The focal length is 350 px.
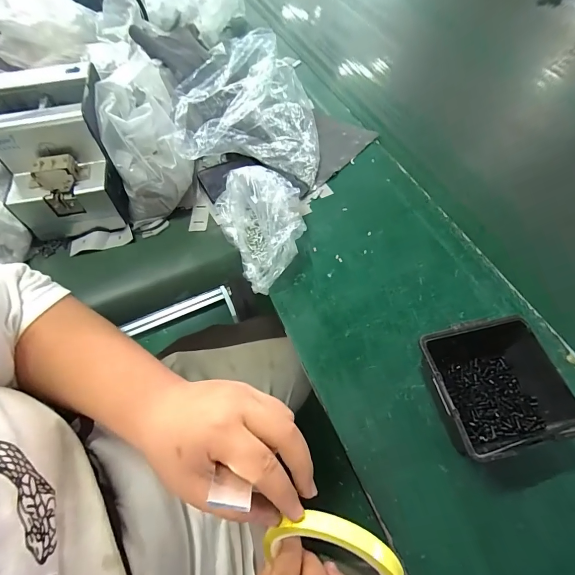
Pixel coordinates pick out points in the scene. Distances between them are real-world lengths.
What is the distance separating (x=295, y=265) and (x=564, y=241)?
56.9 cm

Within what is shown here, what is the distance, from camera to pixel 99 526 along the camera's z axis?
0.255 metres

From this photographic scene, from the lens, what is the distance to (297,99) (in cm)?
62.4

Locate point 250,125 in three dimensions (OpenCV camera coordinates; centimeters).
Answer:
(-5.9, -25.5, 55.1)

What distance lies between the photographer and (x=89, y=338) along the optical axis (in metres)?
0.321

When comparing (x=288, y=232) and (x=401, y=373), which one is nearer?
(x=401, y=373)

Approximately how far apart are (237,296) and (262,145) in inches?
10.44

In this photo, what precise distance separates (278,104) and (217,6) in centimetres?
30.7

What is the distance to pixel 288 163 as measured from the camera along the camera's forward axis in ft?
1.799

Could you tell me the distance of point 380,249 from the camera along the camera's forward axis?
0.495 meters

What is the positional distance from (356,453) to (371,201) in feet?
1.163

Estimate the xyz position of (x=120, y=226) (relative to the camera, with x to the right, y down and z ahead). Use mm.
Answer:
(-241, -88, 503)

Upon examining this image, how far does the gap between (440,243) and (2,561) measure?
52.3 cm

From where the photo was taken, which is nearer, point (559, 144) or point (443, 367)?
point (443, 367)

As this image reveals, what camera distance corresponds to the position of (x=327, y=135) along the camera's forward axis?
61.8 cm

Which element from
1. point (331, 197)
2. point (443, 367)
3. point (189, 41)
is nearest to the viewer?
point (443, 367)

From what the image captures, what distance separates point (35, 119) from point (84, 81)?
83mm

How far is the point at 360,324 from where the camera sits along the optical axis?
0.434 meters

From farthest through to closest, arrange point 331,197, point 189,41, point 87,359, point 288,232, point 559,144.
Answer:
point 559,144
point 189,41
point 331,197
point 288,232
point 87,359

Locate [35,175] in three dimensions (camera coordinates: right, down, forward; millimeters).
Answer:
(-316, -141, 434)

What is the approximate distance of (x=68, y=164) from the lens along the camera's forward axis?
1.428 ft

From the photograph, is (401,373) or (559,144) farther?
(559,144)

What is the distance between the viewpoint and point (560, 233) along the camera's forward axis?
0.694m
